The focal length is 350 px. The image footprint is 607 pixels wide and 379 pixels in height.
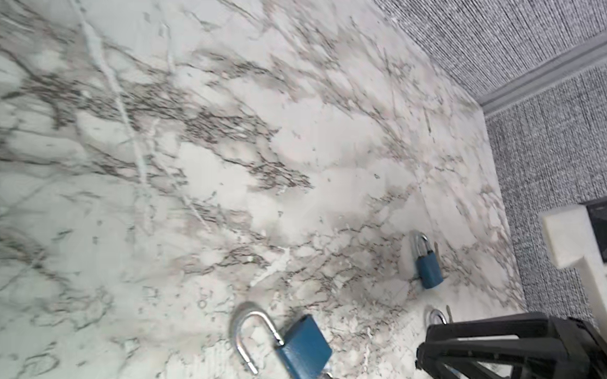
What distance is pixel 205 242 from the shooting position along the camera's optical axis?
0.773ft

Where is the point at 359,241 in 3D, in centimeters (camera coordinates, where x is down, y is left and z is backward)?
(5.1, -5.8, -34.9)

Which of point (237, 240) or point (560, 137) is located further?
point (560, 137)

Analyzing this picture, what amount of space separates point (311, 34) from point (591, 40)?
25.58 inches

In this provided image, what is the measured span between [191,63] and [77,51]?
2.98 inches

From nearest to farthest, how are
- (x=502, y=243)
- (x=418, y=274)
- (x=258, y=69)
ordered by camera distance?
(x=258, y=69) → (x=418, y=274) → (x=502, y=243)

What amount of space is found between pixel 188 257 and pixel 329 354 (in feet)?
0.416

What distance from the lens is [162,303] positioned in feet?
0.673

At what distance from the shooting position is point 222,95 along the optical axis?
28.8 cm

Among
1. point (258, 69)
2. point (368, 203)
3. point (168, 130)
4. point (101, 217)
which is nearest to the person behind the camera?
point (101, 217)

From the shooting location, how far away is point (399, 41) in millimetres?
568

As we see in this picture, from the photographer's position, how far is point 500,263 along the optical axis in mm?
602

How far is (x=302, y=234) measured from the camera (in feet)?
0.982

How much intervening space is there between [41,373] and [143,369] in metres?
0.045

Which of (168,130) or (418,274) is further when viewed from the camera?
(418,274)

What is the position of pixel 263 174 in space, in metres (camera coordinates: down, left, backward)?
(-0.010, 0.032, -0.291)

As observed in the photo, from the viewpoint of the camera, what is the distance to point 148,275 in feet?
0.673

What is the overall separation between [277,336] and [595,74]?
0.826 meters

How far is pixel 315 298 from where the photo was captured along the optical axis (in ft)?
0.941

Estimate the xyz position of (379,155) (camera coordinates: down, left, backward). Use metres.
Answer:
(-0.035, -0.092, -0.424)

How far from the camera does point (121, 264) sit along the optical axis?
0.197m

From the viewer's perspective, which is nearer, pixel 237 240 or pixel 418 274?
pixel 237 240

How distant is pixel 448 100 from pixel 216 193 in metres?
0.540
